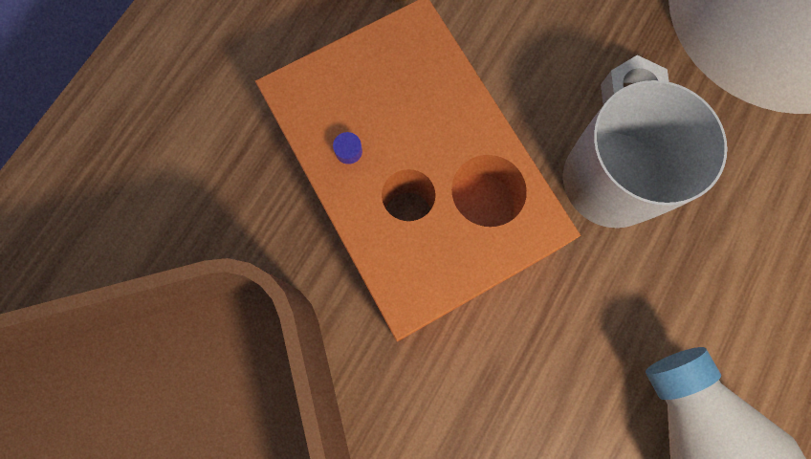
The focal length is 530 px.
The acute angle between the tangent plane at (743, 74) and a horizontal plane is 82°.
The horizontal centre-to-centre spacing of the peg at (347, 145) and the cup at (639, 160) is 14.8 cm.
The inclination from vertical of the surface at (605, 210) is 3°.
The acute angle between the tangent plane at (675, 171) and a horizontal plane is 87°.
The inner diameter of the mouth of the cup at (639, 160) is 6.0 cm.
